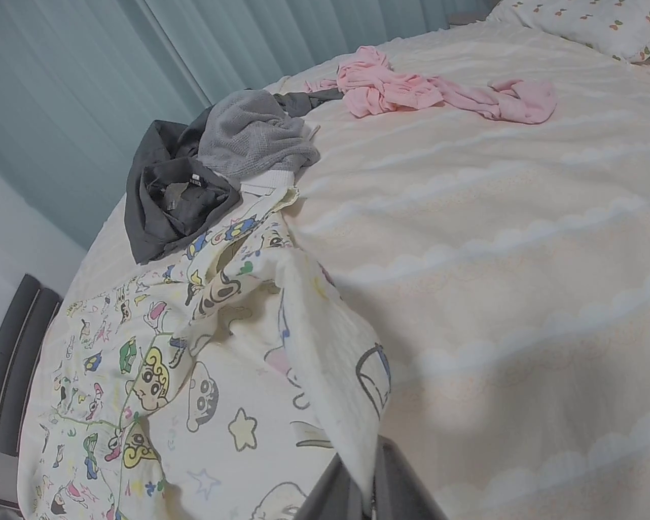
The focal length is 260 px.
Looking through the camera, point (x=550, y=320) is about 11.9 centimeters away.
Looking through the camera, point (x=521, y=381) is about 10.6 centimeters away.
Looking through the camera, point (x=554, y=417) is about 8.6 centimeters away.
Looking through the camera, point (x=147, y=407) is about 16.3 centimeters away.
Looking through the camera, point (x=249, y=398) is about 14.6 centimeters away.
Looking through the camera, point (x=492, y=485) is about 8.0 centimeters away.
Measured from the camera, point (x=171, y=278) is 30.0 centimeters away.
Straight-line distance, point (x=171, y=278) to point (x=550, y=320): 36.8 centimeters.
